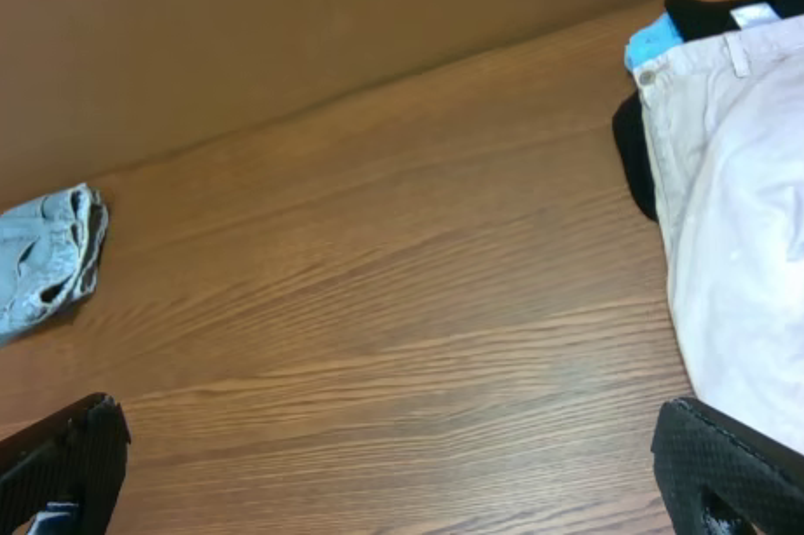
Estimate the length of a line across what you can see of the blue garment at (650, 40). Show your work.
Physical size ≈ 6.1 cm
Opposite edges: (625, 54), (676, 26)
Size in pixels = sqrt((676 - 625)^2 + (54 - 26)^2) = 58 px
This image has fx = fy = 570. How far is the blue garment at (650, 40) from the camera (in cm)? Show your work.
Depth = focal length * physical size / size in pixels = 570 * 6.1 / 58 = 59.9 cm
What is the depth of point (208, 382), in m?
0.636
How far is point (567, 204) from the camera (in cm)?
59.7
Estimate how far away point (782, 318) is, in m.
0.451
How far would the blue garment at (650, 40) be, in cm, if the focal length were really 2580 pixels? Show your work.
Depth = focal length * physical size / size in pixels = 2580 * 6.1 / 58 = 271.3 cm
